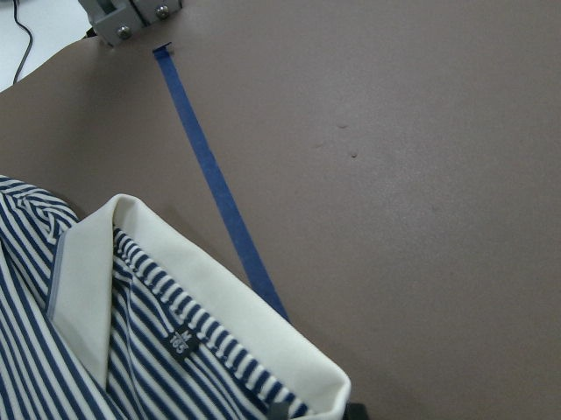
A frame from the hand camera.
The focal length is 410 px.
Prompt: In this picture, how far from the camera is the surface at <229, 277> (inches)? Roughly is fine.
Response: 8 inches

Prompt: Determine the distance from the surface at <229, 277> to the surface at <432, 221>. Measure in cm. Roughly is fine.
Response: 10 centimeters

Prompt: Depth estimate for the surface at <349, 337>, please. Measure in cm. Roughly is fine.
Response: 18 centimeters

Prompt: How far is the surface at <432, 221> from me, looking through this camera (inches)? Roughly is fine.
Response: 8 inches

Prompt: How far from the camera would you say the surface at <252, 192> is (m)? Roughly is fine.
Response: 0.23 meters

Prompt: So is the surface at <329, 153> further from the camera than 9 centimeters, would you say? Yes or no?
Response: yes

